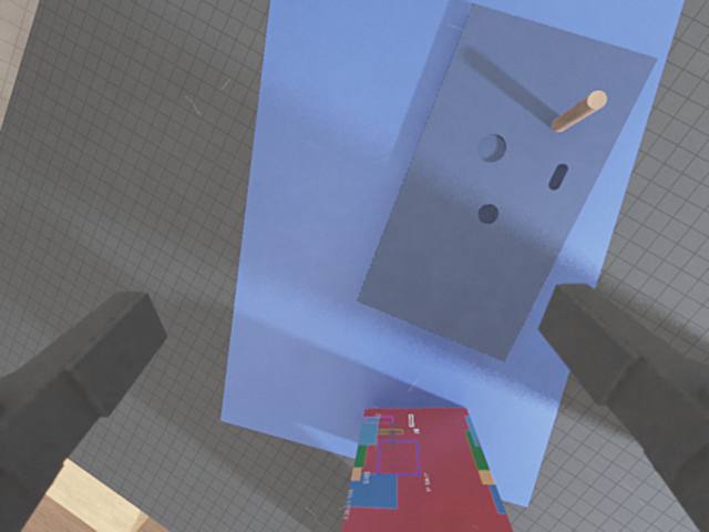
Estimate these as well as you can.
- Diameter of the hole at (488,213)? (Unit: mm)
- 14 millimeters.
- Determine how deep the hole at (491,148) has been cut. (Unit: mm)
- 3 millimeters.
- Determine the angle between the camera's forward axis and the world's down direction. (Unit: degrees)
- 11°.
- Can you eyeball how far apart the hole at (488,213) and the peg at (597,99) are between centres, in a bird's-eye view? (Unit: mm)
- 71 millimeters.
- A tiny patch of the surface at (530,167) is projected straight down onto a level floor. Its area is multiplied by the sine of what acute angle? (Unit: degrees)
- 90°.
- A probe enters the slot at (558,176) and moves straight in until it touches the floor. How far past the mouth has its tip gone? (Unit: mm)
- 6 millimeters.
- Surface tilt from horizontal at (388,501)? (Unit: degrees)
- 90°.
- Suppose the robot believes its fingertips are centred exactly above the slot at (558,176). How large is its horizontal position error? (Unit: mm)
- 131 millimeters.
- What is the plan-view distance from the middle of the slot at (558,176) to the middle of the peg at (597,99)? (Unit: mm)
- 34 millimeters.
